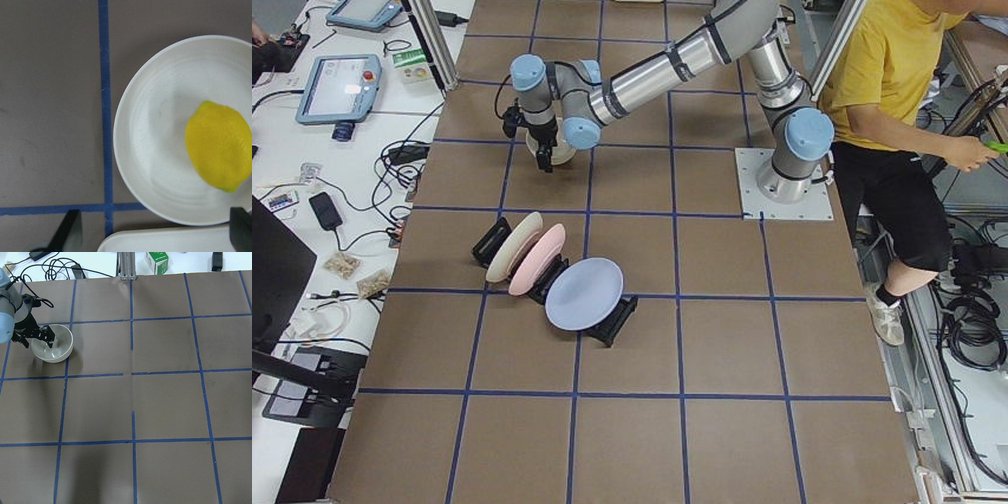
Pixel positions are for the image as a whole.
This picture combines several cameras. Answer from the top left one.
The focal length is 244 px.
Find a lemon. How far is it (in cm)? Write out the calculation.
Location: (219, 146)
Endpoints: (191, 116), (249, 174)
Size in the image = sqrt((249 - 191)**2 + (174 - 116)**2) = 82 px
Physical size ~ 7.4 cm
Depth = focal length * physical size / size in the image = 244 * 7.4 / 82 = 22.0 cm
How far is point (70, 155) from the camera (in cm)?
27.2
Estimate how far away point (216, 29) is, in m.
0.26
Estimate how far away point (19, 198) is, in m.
0.28
